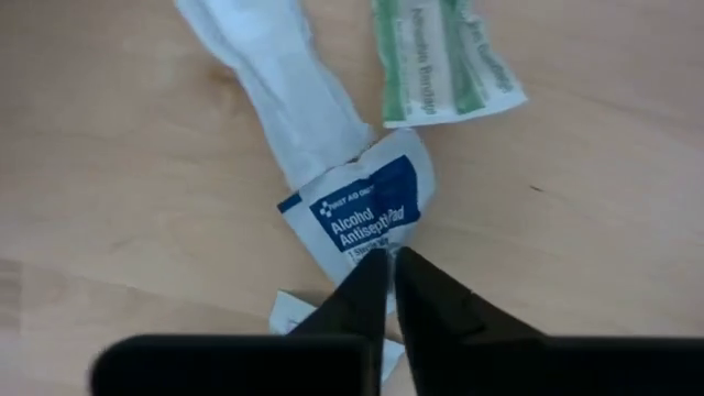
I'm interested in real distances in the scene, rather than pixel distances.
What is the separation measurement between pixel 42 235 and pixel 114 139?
42 mm

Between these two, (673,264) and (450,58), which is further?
(673,264)

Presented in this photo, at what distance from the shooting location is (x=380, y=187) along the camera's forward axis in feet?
0.33

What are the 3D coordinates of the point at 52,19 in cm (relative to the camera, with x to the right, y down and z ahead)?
(-8.1, -4.9, 9.6)

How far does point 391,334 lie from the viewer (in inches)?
4.75

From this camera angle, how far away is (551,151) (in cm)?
10.3

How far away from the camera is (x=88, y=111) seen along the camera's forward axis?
103mm

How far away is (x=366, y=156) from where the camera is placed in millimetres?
99

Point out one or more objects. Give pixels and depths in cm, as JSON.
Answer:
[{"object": "green-printed packet", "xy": [441, 61], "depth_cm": 8.9}, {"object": "white strip", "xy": [293, 89], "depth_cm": 9.5}, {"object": "alcohol wipe packet", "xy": [358, 215], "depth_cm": 10.3}]

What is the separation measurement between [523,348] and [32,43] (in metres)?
0.14

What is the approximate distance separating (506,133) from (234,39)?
0.260ft

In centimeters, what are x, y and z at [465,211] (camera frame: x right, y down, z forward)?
(3.5, 0.4, 10.9)

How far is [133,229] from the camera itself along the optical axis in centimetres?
11.3

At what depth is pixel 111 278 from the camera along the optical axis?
0.385 ft

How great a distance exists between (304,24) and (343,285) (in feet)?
0.22

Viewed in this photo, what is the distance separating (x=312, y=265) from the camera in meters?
0.12
